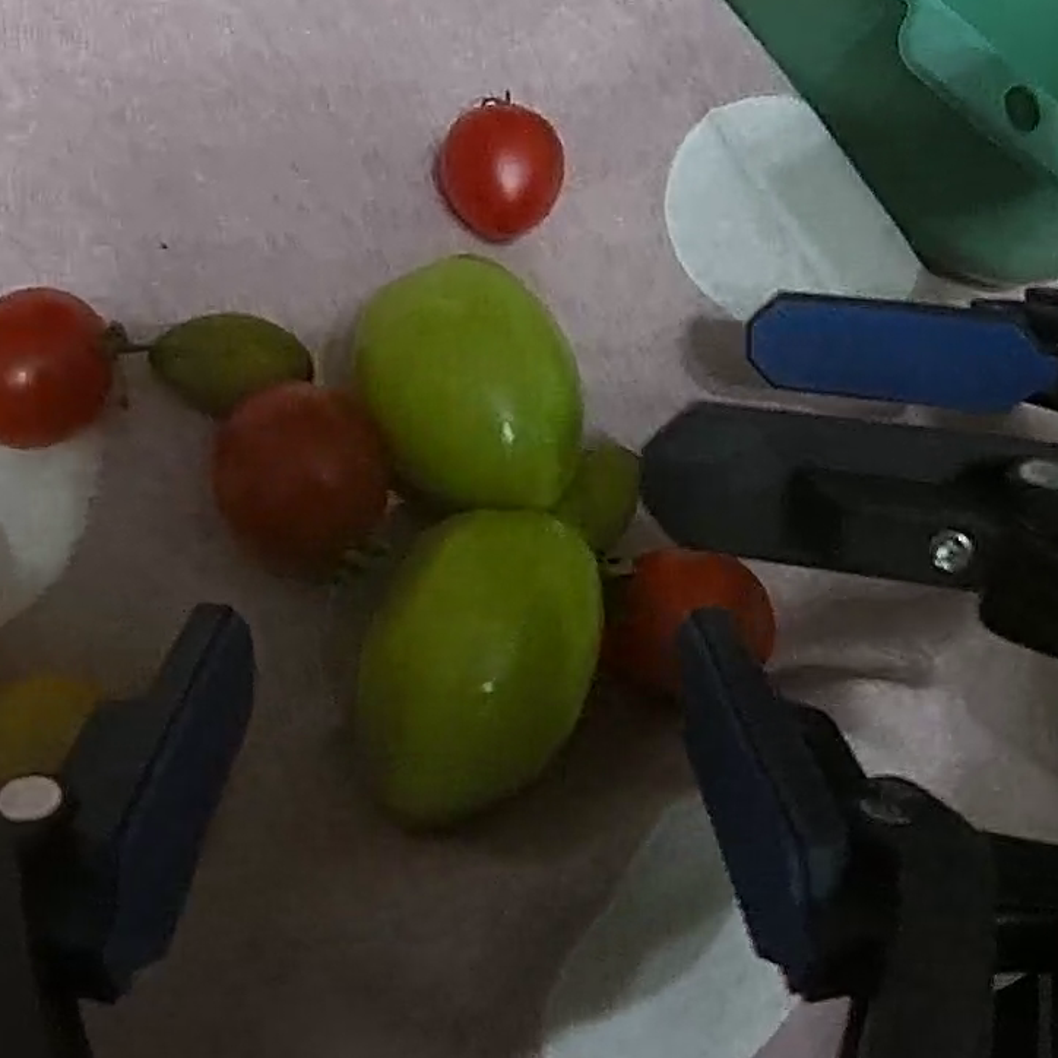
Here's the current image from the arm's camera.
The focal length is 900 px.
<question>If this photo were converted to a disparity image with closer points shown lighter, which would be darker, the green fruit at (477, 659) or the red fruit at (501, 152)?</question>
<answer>the red fruit</answer>
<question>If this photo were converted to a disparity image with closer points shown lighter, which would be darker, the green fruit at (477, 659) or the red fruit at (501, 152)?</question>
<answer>the red fruit</answer>
